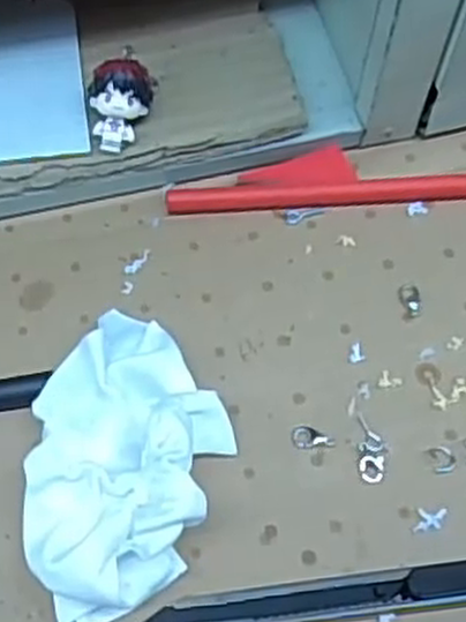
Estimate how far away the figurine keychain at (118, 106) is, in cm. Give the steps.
Edges: (131, 47), (103, 152)
Actual size ≈ 3.6 cm
Size in pixels = √((131 − 103)² + (152 − 47)²) = 109 px
Focal length ≈ 890 px
Depth = focal length × actual size ÷ size in pixels = 890 × 3.6 ÷ 109 = 29.4 cm
